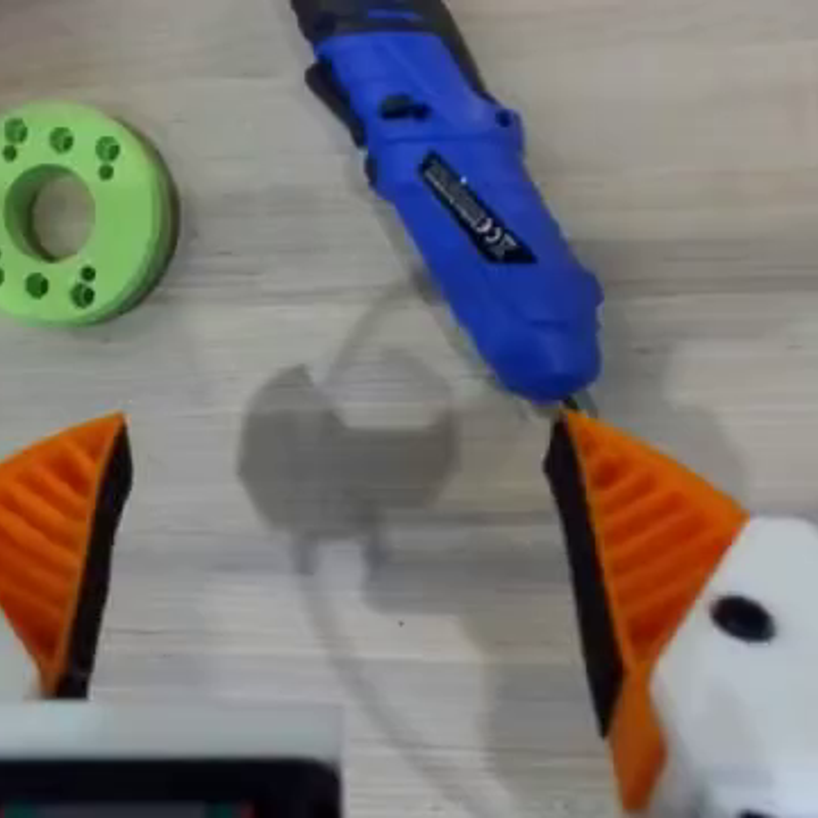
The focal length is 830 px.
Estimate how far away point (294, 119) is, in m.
0.331
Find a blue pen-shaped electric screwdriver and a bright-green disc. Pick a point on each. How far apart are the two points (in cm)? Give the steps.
Blue pen-shaped electric screwdriver: pixel (391, 76), depth ≈ 26.6 cm
Bright-green disc: pixel (53, 139), depth ≈ 32.7 cm
Gap in the image plane ≈ 12.8 cm
Depth gap = 32.7 − 26.6 = 6.1 cm
Straight-line distance = √(gap in the image plane² + depth gap²) = √(12.8² + 6.1²) = 14.2 cm
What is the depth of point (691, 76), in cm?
31.1
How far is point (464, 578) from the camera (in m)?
0.335
